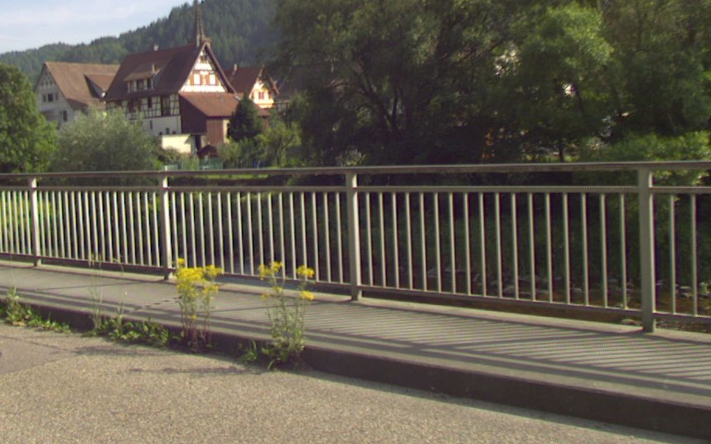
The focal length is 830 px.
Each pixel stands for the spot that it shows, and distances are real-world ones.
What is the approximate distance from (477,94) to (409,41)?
4.30 metres

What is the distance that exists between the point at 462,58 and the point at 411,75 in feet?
36.4

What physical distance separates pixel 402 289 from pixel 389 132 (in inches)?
1771

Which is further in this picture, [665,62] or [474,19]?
[474,19]

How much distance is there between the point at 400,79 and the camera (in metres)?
44.3

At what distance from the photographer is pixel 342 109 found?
5211 cm

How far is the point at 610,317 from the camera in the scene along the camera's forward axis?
6.73 meters

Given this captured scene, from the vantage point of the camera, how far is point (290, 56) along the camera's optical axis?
52.0m

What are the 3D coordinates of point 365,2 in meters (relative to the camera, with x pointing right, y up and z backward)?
(0.44, 12.16, -47.49)

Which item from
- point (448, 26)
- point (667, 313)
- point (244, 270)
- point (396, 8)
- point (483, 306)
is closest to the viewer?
point (667, 313)

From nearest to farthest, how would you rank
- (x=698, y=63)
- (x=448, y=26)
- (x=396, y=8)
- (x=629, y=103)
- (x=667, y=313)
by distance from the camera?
(x=667, y=313) → (x=698, y=63) → (x=629, y=103) → (x=396, y=8) → (x=448, y=26)

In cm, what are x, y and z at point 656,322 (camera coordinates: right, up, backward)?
(211, -69, -658)

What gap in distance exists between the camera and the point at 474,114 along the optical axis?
4703cm

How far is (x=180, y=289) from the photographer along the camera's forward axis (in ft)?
27.6

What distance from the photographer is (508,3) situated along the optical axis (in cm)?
4689

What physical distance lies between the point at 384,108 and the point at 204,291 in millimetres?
45162

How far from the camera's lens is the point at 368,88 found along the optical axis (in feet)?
173

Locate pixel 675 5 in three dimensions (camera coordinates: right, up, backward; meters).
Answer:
(14.24, 9.71, -40.98)

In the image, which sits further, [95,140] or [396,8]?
[95,140]

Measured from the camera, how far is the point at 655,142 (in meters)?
35.9

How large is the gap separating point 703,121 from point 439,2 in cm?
1396

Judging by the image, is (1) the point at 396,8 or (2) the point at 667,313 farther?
(1) the point at 396,8

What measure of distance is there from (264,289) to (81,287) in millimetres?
2081
